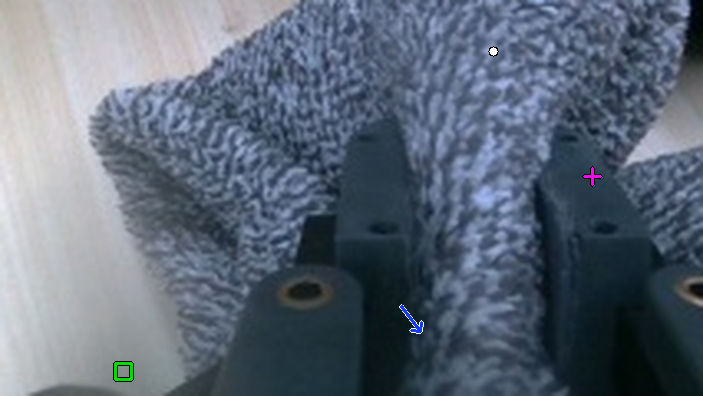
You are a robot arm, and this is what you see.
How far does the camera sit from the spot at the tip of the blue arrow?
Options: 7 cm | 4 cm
7 cm

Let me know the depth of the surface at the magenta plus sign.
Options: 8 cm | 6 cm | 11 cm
8 cm

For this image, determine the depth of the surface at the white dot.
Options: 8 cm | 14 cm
8 cm

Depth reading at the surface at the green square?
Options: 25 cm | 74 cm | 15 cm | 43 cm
15 cm

